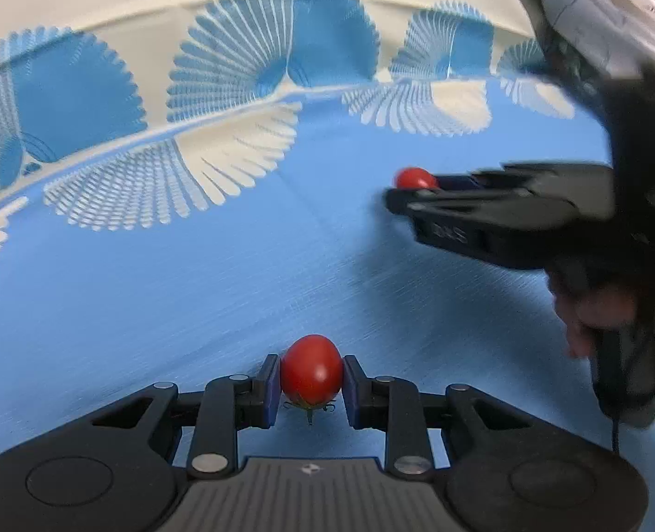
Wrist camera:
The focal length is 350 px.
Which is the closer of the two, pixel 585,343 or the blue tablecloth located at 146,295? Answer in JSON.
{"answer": "pixel 585,343"}

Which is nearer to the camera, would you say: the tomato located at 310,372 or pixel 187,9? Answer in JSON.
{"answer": "tomato located at 310,372"}

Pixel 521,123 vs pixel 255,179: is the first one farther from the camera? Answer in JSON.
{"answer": true}

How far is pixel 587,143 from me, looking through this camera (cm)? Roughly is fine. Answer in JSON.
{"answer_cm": 40}

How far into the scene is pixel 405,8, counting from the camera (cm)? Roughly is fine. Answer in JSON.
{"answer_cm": 36}

